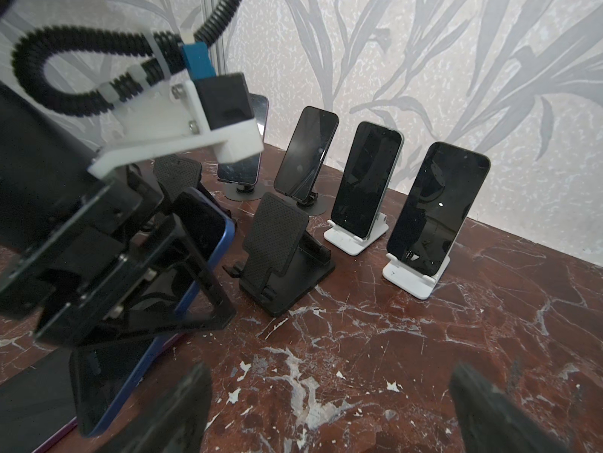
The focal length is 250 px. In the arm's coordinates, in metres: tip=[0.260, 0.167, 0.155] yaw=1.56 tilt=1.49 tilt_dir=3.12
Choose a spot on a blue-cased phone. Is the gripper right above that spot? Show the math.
Blue-cased phone: pixel (206, 224)
Going straight down, the gripper lands: below the image
Gap right in the image ≈ -0.082 m
Gap up in the image ≈ 0.087 m
Image right, in the arm's axes = (cos(yaw), sin(yaw)) = (cos(1.56), sin(1.56)) = (0.011, 1.000)
Image up, in the arm's axes = (-sin(yaw), cos(yaw)) = (-1.000, 0.011)
Move = gap right * image right + gap up * image up = -0.082 * (0.011, 1.000) + 0.087 * (-1.000, 0.011) = (-0.088, -0.081) m
Target = tip + move = (0.260, 0.167) + (-0.088, -0.081) = (0.172, 0.086) m
Length of the move = sqrt((-0.088)^2 + (-0.081)^2) = 0.120 m
Lined up (within 0.02 m)? 0.120 >= 0.02, so no
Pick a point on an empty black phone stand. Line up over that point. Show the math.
Empty black phone stand: pixel (280, 250)
Going straight down, the gripper lands: below the image
Gap right in the image ≈ -0.046 m
Gap up in the image ≈ 0.154 m
Image right, in the arm's axes = (cos(yaw), sin(yaw)) = (cos(1.56), sin(1.56)) = (0.011, 1.000)
Image up, in the arm's axes = (-sin(yaw), cos(yaw)) = (-1.000, 0.011)
Move = gap right * image right + gap up * image up = -0.046 * (0.011, 1.000) + 0.154 * (-1.000, 0.011) = (-0.155, -0.044) m
Target = tip + move = (0.260, 0.167) + (-0.155, -0.044) = (0.105, 0.123) m
Length of the move = sqrt((-0.155)^2 + (-0.044)^2) = 0.161 m
Lined up already (within 0.02 m)? 0.161 >= 0.02, so no
